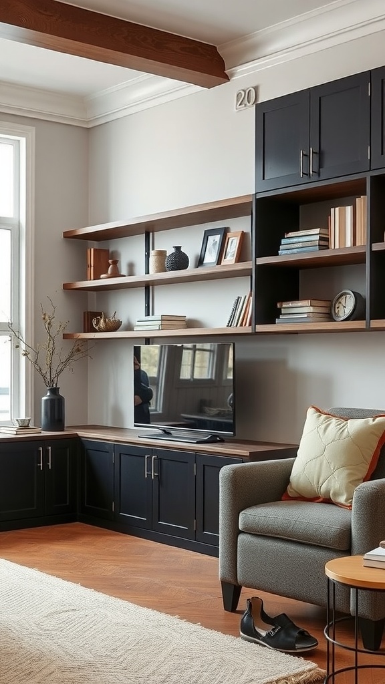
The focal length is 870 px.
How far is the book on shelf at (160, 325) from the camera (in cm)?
572.7
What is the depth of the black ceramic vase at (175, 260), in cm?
571.1
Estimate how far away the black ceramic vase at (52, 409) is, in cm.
618.8
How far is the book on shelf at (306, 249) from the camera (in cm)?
467.2
